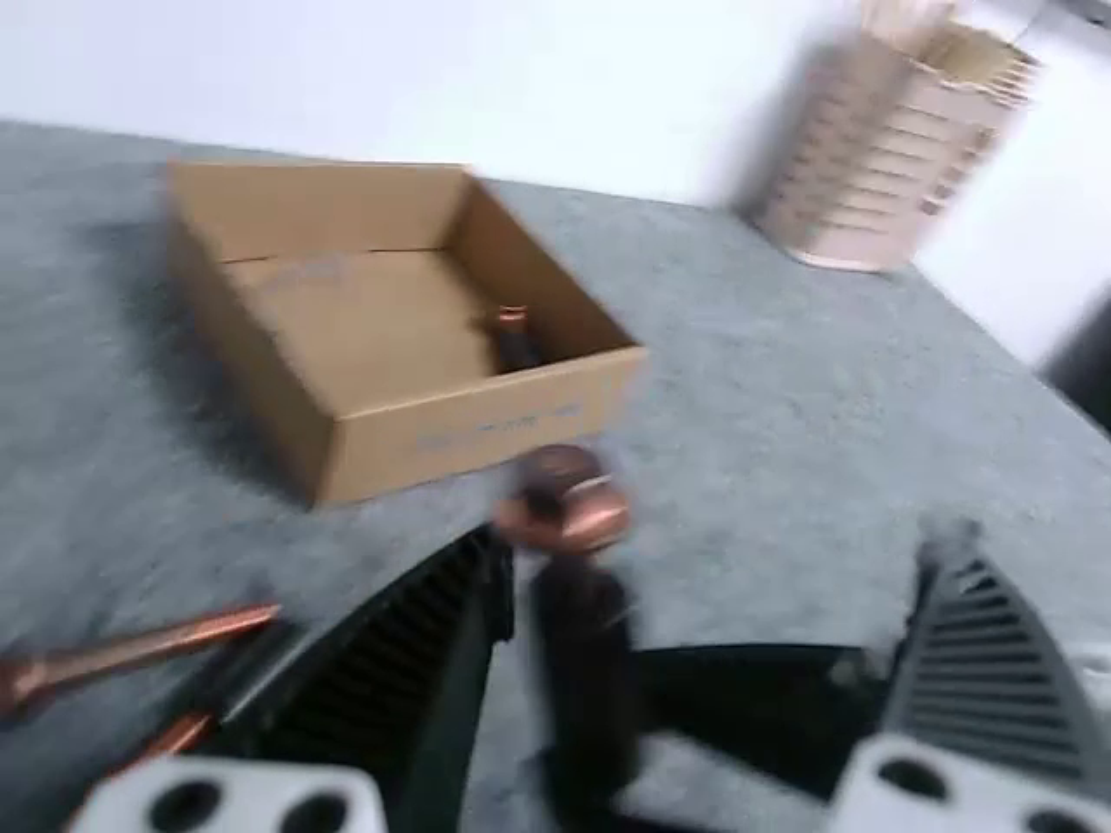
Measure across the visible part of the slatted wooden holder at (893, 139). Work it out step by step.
Actual size ≈ 13.4 cm
Edges: (821, 94), (958, 189)
Size in the image = √((958 - 821)² + (189 - 94)²) = 167 px
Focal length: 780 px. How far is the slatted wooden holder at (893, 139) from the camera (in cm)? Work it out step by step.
Depth = focal length × actual size / size in the image = 780 × 13.4 / 167 = 62.6 cm
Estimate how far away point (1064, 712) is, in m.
0.077
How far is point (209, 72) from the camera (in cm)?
42.8
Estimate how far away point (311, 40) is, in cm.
43.9
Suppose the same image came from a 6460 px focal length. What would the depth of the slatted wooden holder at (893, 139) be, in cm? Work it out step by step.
Depth = focal length × actual size / size in the image = 6460 × 13.4 / 167 = 518.3 cm
